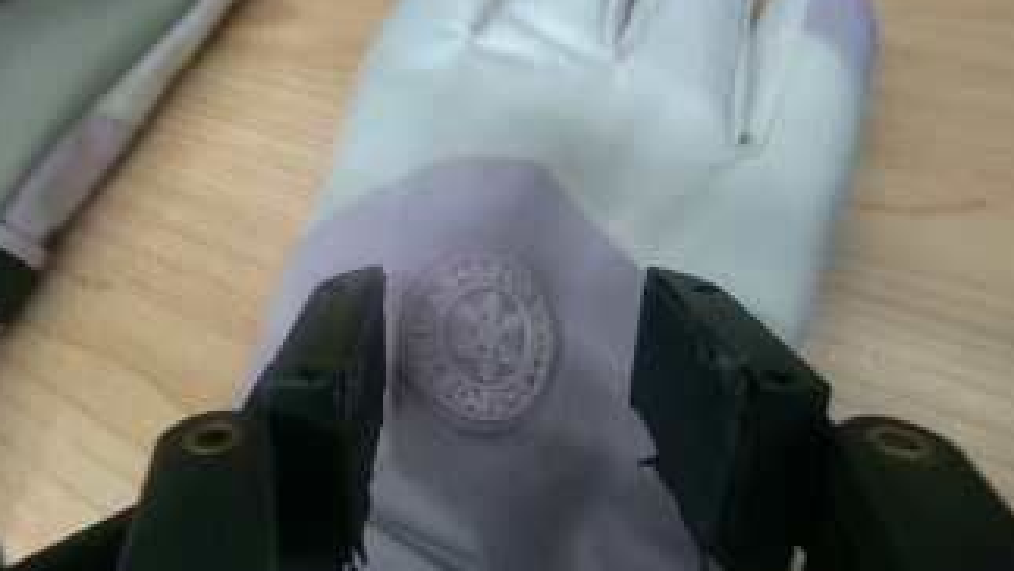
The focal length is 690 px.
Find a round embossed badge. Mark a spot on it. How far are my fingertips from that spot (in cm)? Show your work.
Where the fingertips would meet: at (498, 334), depth ≈ 11.2 cm
Round embossed badge: at (475, 321), depth ≈ 9.8 cm
Forward = object depth − fingertip depth = 9.8 − 11.2 = -1.4 cm
Right of the fingertips ≈ -0.4 cm
Down from the fingertips ≈ -0.3 cm
Straight-line distance = √(forward² + right² + down²) = √((-1.4)² + (-0.4)² + (-0.3)²) = 1.5 cm
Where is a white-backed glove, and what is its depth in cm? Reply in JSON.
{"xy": [594, 133], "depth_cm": 11.3}
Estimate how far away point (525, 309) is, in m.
0.10
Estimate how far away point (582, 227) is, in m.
0.10
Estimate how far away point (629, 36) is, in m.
0.13
